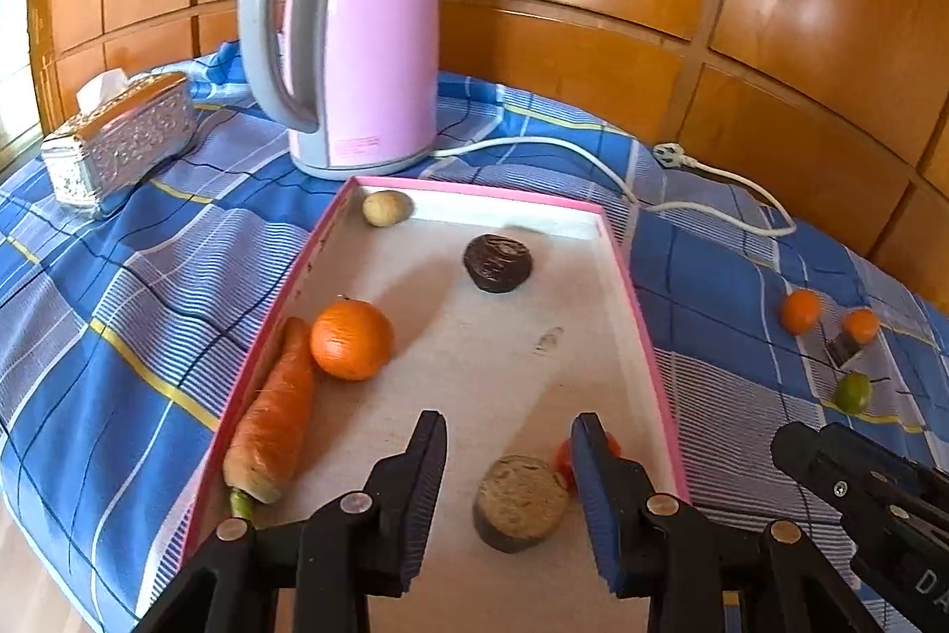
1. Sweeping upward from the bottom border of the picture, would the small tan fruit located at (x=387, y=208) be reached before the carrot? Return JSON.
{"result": "no"}
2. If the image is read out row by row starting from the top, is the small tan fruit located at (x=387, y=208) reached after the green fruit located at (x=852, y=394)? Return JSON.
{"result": "no"}
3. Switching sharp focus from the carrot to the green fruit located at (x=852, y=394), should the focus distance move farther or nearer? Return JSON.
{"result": "farther"}
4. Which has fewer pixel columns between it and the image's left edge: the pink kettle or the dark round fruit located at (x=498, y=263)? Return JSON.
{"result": "the pink kettle"}
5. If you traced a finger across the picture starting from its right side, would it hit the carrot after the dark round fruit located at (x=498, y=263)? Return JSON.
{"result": "yes"}
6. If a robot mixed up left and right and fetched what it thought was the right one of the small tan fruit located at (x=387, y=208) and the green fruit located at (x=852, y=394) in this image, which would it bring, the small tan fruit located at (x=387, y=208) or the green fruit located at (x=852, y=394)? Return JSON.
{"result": "the small tan fruit"}
